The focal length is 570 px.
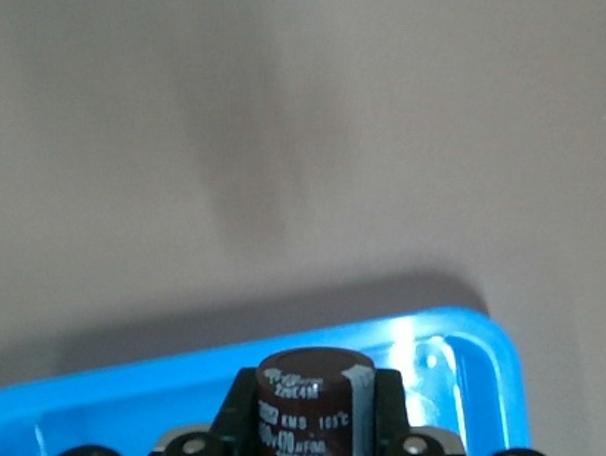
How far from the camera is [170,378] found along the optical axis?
26.3 cm

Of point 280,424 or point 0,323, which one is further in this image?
point 0,323

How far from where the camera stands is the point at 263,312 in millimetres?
292

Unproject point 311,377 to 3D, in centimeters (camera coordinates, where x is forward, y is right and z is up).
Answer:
(13.8, 0.2, -3.5)

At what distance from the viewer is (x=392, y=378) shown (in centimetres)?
15.4

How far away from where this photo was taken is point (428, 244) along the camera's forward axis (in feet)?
0.937

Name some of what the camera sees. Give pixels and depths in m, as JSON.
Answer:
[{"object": "dark brown electrolytic capacitor", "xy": [308, 449], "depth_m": 0.136}]

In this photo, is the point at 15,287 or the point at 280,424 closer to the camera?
the point at 280,424

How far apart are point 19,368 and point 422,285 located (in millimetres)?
204

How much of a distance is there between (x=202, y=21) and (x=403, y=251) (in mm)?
146

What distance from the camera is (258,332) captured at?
29.4 centimetres

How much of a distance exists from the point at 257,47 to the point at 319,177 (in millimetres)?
68

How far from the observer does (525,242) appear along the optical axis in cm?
28.5

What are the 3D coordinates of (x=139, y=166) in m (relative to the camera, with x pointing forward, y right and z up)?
(0.279, -0.077, 0.030)

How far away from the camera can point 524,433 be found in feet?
0.885

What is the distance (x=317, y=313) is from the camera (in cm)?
29.2

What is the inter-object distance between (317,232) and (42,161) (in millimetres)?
134

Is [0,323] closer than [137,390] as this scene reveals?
No
